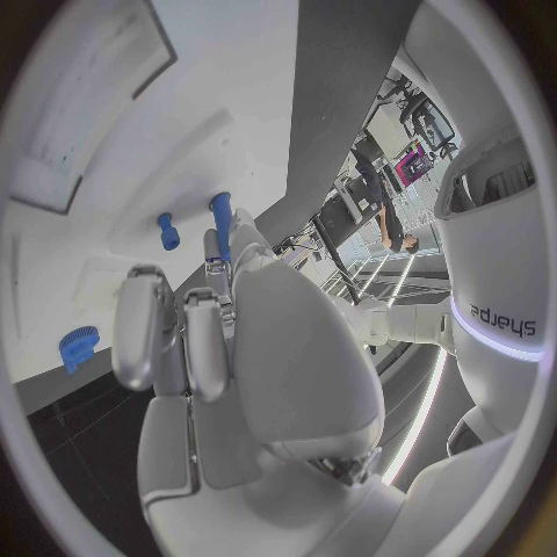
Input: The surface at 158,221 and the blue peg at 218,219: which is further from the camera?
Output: the blue peg at 218,219
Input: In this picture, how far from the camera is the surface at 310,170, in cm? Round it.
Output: approximately 23 centimeters
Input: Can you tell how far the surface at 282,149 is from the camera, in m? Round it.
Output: approximately 0.14 meters
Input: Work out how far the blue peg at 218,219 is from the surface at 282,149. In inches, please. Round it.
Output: approximately 3 inches
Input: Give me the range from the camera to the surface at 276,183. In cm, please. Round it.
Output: approximately 20 centimeters
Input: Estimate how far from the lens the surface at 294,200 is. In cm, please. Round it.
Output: approximately 30 centimeters
